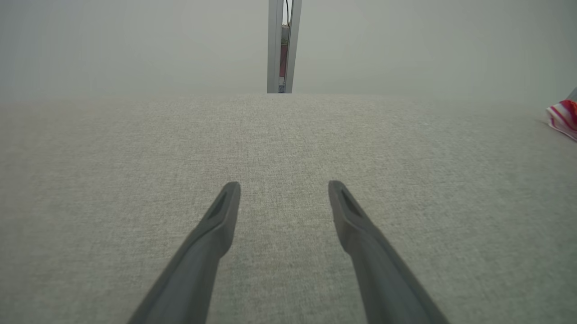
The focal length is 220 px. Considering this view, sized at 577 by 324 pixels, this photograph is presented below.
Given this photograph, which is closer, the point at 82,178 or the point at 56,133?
the point at 82,178

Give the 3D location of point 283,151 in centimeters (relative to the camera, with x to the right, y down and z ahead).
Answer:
(-0.4, -1.7, 18.5)

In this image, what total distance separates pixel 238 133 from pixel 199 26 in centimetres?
40.3

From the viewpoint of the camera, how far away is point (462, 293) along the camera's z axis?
109 mm

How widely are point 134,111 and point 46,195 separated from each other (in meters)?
0.127

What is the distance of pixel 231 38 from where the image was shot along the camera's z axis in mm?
489

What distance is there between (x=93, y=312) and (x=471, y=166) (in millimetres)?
276

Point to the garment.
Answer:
[564, 116]

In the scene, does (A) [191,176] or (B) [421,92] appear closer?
(A) [191,176]

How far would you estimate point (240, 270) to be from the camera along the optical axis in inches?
4.30

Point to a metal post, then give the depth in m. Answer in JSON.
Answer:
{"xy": [274, 46], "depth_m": 0.517}

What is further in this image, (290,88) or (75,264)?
(290,88)

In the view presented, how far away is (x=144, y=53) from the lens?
1.565 feet

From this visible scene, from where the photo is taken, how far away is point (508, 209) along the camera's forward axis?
0.509ft

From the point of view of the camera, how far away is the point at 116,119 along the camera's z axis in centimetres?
21.9

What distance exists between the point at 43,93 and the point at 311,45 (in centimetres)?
65.1

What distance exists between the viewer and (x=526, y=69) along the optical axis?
0.620 meters

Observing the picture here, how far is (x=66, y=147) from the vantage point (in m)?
0.178

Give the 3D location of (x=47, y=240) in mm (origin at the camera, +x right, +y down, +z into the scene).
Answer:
(-132, 37, 114)
